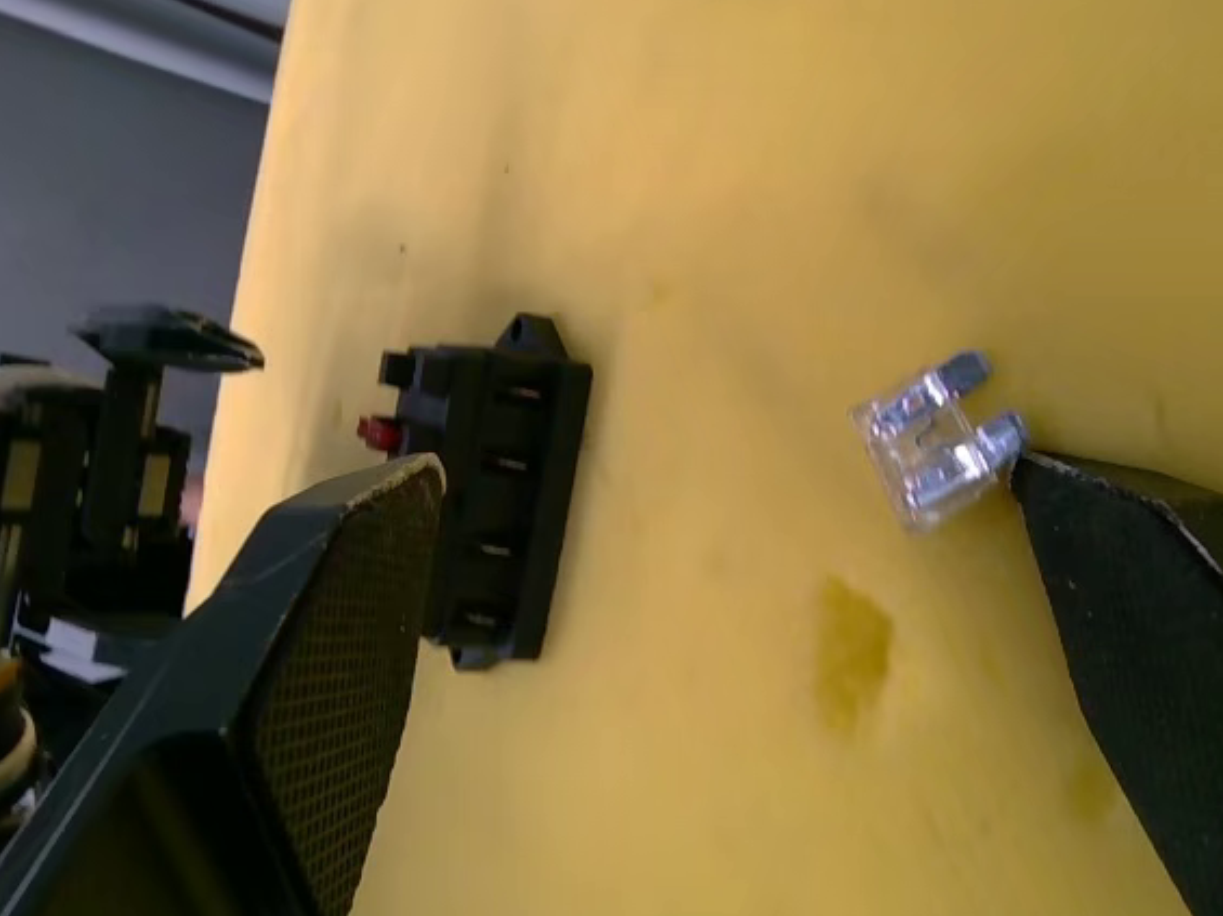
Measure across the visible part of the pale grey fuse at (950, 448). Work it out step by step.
Physical size ≈ 1.6 cm
Opposite edges: (913, 382), (978, 497)
Size in the image = √((978 − 913)² + (497 − 382)²) = 132 px
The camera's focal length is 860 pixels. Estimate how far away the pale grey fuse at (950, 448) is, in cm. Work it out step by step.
Distance from the camera = focal length × physical size ÷ size in the image = 860 × 1.6 ÷ 132 = 10.4 cm
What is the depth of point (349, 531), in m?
0.07
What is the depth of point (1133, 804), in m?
0.08
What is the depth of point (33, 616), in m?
0.23
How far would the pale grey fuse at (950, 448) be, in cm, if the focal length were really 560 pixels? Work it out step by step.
Distance from the camera = focal length × physical size ÷ size in the image = 560 × 1.6 ÷ 132 = 6.8 cm
